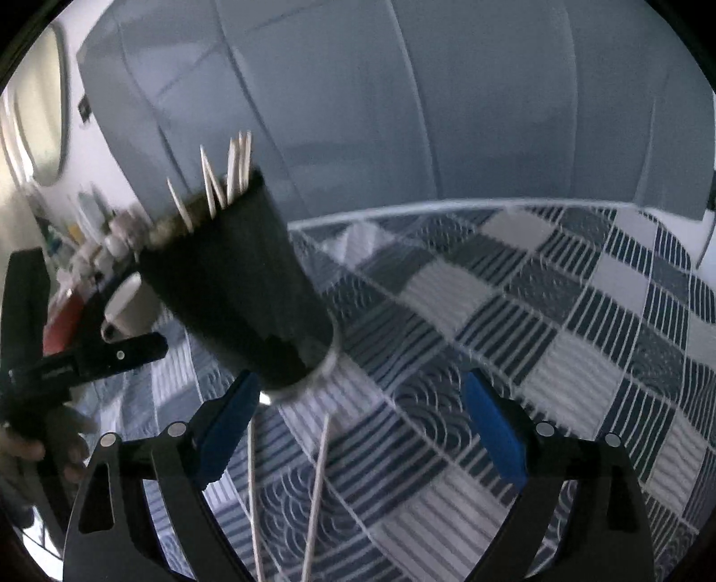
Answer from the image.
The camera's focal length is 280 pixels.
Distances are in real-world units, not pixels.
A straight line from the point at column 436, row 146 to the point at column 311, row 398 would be 31 centimeters long.
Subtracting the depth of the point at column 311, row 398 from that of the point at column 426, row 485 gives -7 centimeters.
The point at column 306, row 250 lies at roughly 38 centimeters from the camera.
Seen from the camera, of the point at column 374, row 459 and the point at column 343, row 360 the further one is the point at column 343, row 360.
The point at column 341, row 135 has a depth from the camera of 31 centimeters.
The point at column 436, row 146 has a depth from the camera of 30 centimeters.
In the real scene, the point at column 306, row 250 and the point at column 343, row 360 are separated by 20 centimeters, point to point.
